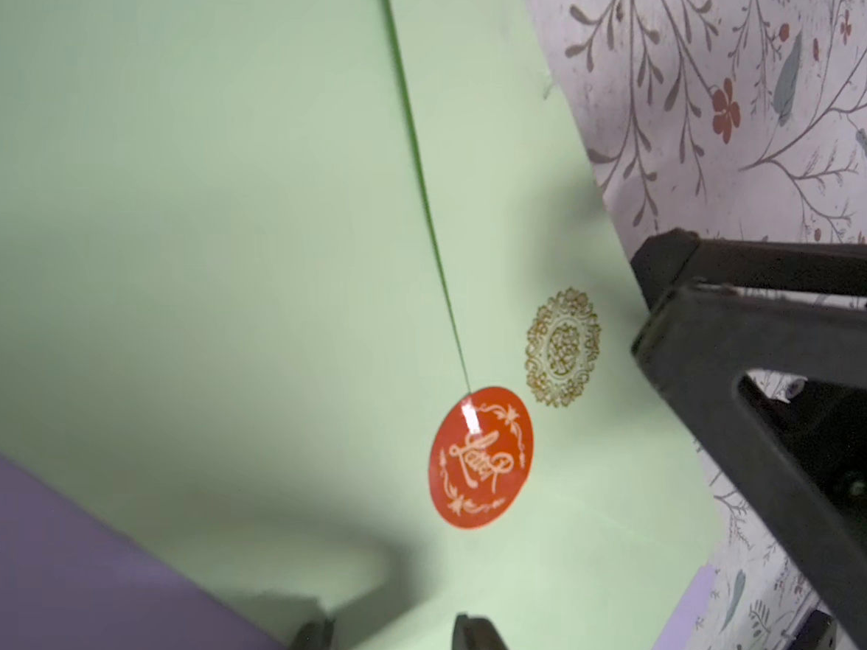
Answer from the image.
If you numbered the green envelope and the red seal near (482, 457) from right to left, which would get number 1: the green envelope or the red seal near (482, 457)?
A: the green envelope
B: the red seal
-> B
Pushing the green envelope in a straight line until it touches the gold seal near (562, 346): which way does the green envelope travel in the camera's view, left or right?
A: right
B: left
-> A
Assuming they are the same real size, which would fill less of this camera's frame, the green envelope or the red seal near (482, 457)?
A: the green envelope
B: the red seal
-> B
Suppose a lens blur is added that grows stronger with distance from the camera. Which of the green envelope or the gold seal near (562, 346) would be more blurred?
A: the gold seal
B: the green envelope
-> A
